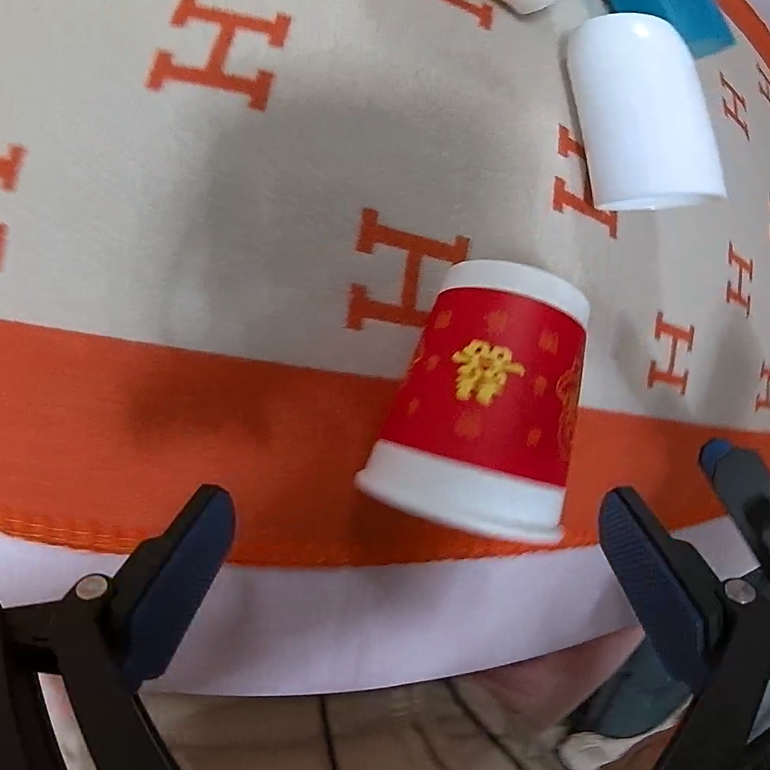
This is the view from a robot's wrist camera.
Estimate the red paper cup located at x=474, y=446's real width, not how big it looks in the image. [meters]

Close to 0.053 m.

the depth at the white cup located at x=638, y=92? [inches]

Approximately 6.0 in.

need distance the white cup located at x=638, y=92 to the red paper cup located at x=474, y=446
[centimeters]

Roughly 15.9 cm.

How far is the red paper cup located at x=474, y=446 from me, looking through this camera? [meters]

Maybe 0.121 m.

